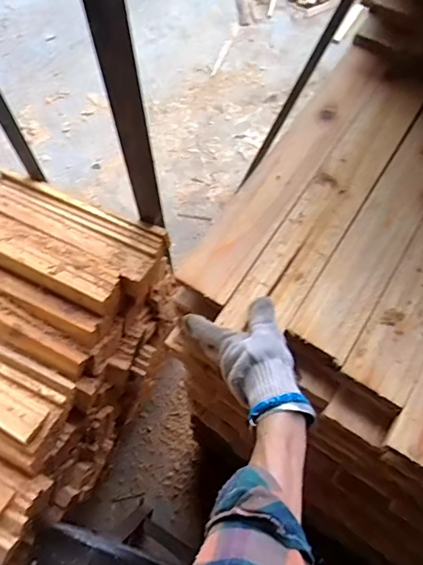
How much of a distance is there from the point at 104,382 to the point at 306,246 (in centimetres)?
84.6

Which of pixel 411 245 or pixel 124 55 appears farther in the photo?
pixel 124 55

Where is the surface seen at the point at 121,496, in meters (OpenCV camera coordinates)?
(-0.349, 0.829, 1.803)

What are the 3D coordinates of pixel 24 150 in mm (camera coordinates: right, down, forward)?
(-531, -374, 1289)

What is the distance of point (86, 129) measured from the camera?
256.8 centimetres

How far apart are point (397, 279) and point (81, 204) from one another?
0.974 meters

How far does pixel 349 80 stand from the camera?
2.221ft

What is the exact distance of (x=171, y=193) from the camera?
247.4 centimetres

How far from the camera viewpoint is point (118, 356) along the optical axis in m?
1.280

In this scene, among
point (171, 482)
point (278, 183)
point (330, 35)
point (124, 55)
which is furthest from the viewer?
point (171, 482)

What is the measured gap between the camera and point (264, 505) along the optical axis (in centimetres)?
33.0

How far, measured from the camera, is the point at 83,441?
4.096 feet

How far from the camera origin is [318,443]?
0.622 metres

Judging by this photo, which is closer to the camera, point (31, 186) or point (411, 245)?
point (411, 245)

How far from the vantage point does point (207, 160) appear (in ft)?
8.630

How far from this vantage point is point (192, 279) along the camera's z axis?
553 mm

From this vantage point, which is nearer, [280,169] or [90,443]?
[280,169]

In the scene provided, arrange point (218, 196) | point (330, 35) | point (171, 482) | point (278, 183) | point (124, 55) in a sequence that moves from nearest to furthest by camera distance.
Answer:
1. point (278, 183)
2. point (124, 55)
3. point (330, 35)
4. point (171, 482)
5. point (218, 196)

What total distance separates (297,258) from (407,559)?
50.6 cm

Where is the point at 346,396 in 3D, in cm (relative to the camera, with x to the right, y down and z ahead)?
(15.5, 13.1, 53.3)

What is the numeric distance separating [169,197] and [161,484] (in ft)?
4.612

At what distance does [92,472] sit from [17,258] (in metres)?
0.648

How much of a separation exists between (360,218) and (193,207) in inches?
76.52
